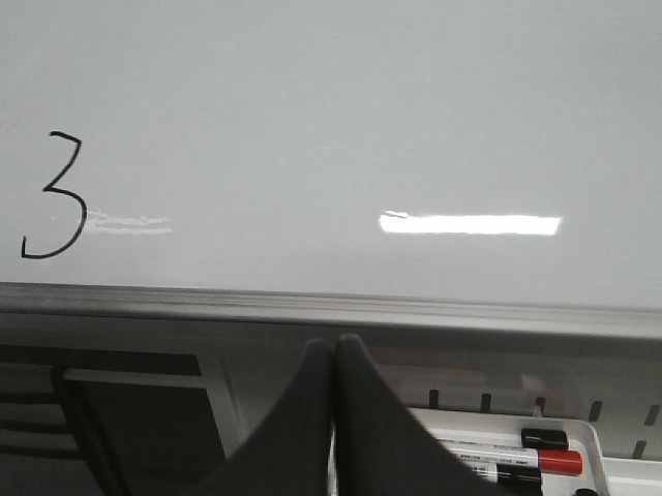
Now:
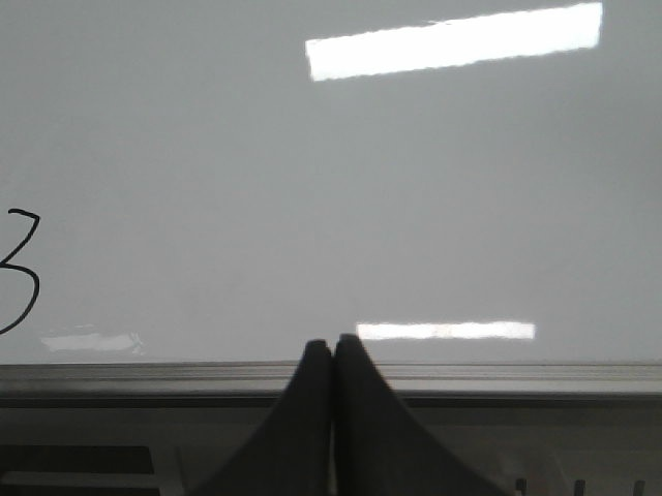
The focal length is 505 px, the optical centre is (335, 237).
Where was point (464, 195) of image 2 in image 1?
[514, 132]
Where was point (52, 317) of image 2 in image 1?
[101, 241]
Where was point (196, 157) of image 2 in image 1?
[232, 82]
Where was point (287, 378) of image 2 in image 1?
[326, 308]
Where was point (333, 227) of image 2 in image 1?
[374, 163]
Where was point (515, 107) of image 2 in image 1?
[579, 35]
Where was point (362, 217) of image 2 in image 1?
[404, 153]
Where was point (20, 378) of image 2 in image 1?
[77, 297]
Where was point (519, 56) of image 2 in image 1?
out of view
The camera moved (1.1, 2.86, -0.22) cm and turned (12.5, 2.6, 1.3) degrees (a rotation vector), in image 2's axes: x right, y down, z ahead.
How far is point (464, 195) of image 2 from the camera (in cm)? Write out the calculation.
Match in image 1: (514, 132)
Lens distortion: small
Corrected for the turn = (514, 132) rotated by (-12.5, -2.6, -1.3) degrees = (484, 241)
Parallax in y = 241 − 195 = 46 px
Pixels from centre = 241 − 237 = 4 px
Depth = (focal length × move down − pixels from centre × move ahead) ÷ parallax = (505 × 2.86 − 4 × (-0.22)) ÷ 46 = (1444.3 − (-0.88)) ÷ 46 = 1445.18 ÷ 46 = 31.4 cm
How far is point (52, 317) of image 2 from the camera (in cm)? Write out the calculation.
Match in image 1: (101, 241)
Lens distortion: small
Corrected for the turn = (101, 241) rotated by (-12.5, -2.6, -1.3) degrees = (67, 361)
Parallax in y = 361 − 317 = 44 px
Pixels from centre = 361 − 237 = 124 px
Depth = (focal length × move down − pixels from centre × move ahead) ÷ parallax = (505 × 2.86 − 124 × (-0.22)) ÷ 44 = (1444.3 − (-27.28)) ÷ 44 = 1471.58 ÷ 44 = 33.4 cm
